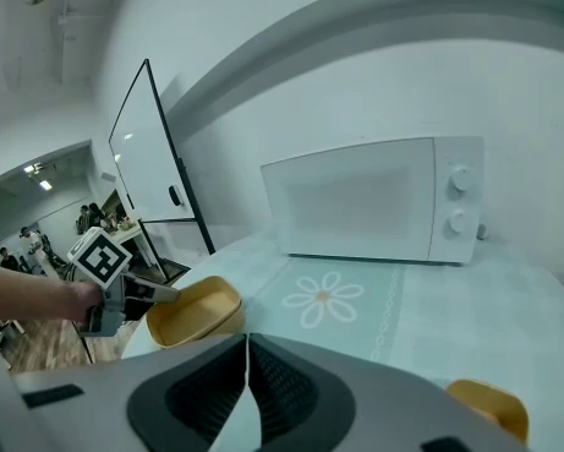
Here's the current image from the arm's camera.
Q: Point to the held container, then give the depth in cm.
A: (191, 308), 32.4 cm
Q: Need to know the nearer one: the point at (311, 211) or the point at (168, 233).
A: The point at (311, 211).
Q: How far back from the lens is the point at (286, 343)?
A: ~8.7 cm.
